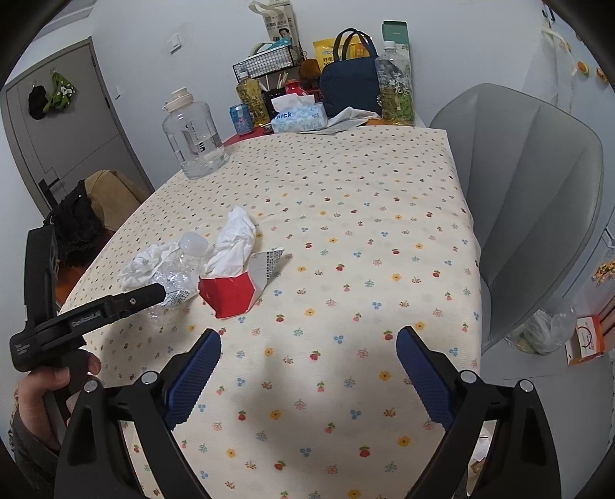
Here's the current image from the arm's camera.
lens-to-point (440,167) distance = 31.5 centimetres
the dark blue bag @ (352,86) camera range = 50.0 centimetres
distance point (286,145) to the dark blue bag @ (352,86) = 27.0 centimetres
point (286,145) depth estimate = 49.0 centimetres
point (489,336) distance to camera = 38.2 centimetres
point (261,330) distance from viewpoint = 19.0 centimetres
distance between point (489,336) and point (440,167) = 36.8 centimetres
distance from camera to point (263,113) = 73.5 centimetres
